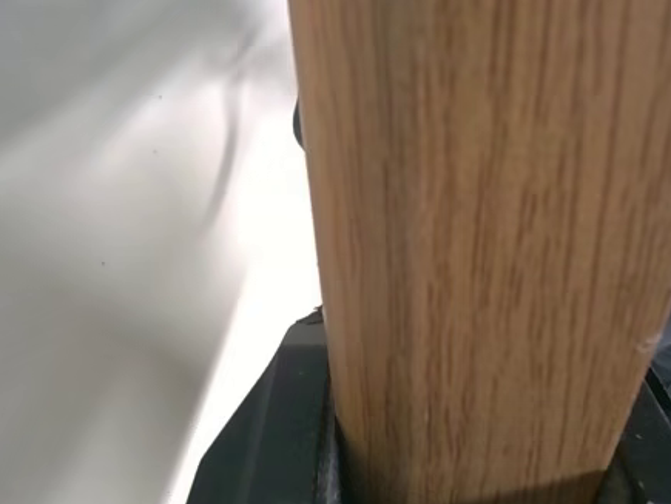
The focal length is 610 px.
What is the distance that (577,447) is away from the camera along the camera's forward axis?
0.058 metres

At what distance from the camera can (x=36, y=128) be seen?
0.201m

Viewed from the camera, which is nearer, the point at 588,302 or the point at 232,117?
the point at 588,302

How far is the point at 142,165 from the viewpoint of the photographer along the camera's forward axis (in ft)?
0.734

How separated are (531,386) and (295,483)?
0.024 m

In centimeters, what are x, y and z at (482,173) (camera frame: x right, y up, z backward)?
(1.2, 0.6, -4.7)

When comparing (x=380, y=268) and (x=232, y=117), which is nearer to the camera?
(x=380, y=268)

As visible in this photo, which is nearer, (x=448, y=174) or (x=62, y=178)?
(x=448, y=174)

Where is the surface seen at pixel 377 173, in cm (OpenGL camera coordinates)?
(0.3, 0.6, -4.9)

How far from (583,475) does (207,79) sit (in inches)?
9.59

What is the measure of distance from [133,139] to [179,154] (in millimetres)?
18

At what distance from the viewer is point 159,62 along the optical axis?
25.3 centimetres

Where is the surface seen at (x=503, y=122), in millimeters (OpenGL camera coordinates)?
(13, 10, -46)

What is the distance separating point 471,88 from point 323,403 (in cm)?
3.7

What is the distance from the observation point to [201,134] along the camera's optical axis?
25.1cm

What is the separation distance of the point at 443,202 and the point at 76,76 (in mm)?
208

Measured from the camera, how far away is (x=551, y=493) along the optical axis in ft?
0.201

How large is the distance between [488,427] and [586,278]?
1.7cm

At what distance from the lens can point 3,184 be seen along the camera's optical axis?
18.5cm

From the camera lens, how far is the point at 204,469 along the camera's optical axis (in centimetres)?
6.2

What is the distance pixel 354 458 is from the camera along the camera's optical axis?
0.210 ft
